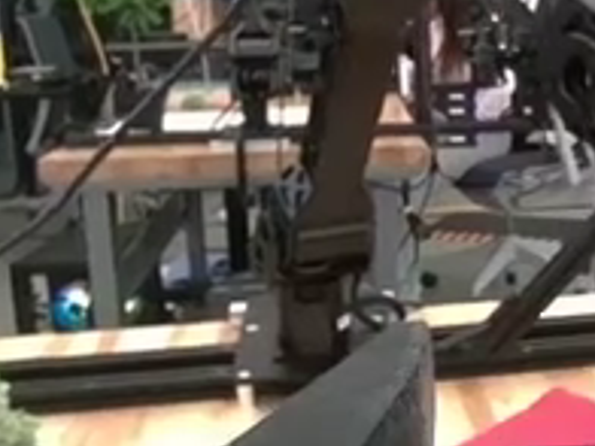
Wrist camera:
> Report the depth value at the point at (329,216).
74.3 cm
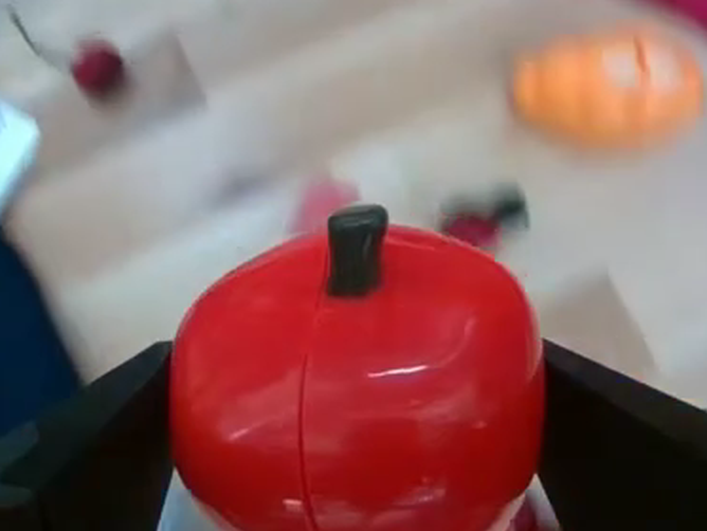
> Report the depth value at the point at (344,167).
25.2 cm
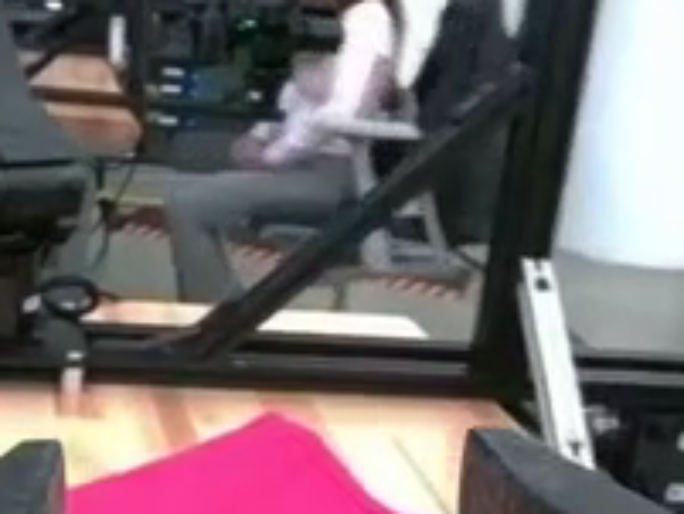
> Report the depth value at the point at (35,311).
74.5 cm
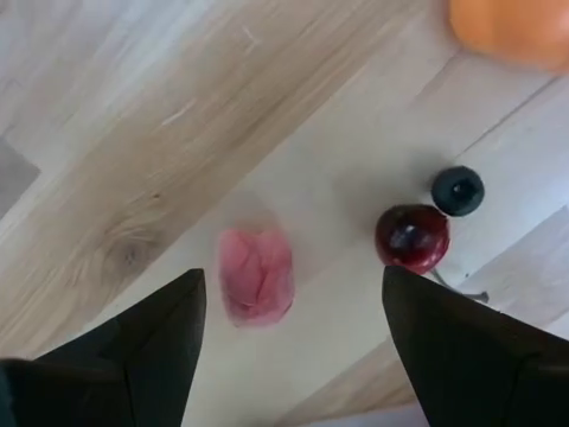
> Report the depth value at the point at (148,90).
10.9 cm
